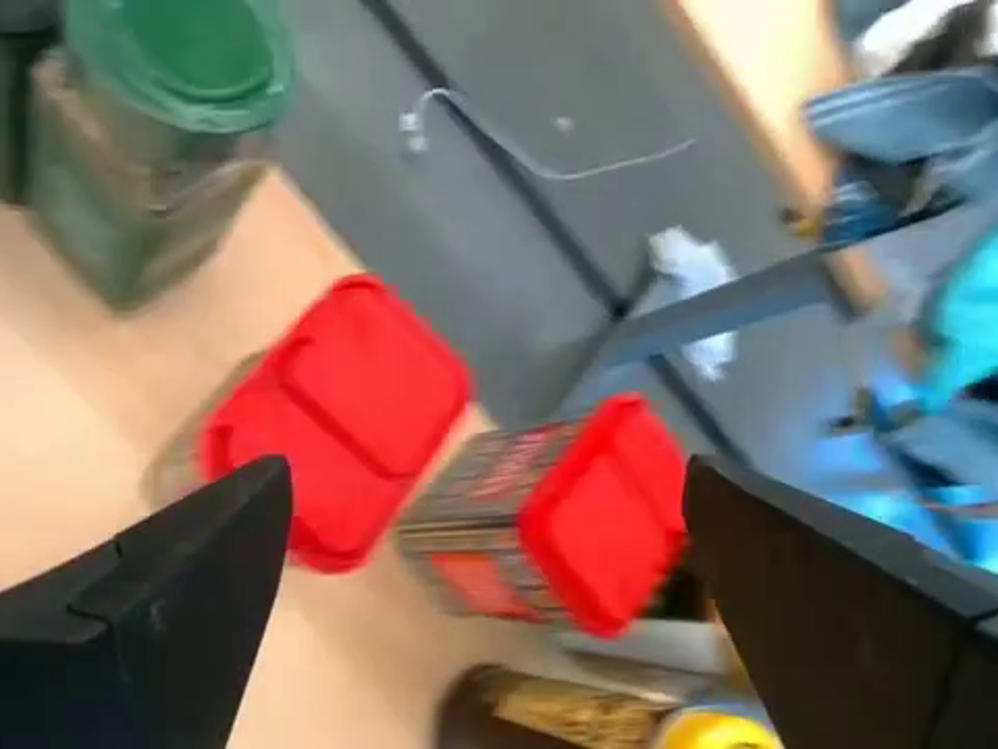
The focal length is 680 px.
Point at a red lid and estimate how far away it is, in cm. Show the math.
Pixel: (346, 404)
Opposite edges: (267, 357), (411, 485)
Apparent span = √((411 − 267)² + (485 − 357)²) = 193 px
Real span ≈ 4.5 cm
Depth = focal length × real span / apparent span = 680 × 4.5 / 193 = 15.9 cm
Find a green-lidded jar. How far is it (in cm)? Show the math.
Pixel: (186, 61)
Opposite edges: (80, 84), (292, 84)
Apparent span = 292 − 80 = 212 px
Real span ≈ 4.0 cm
Depth = focal length × real span / apparent span = 680 × 4.0 / 212 = 12.8 cm
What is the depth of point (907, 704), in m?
0.066
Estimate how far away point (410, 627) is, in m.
0.242
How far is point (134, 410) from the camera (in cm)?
21.2
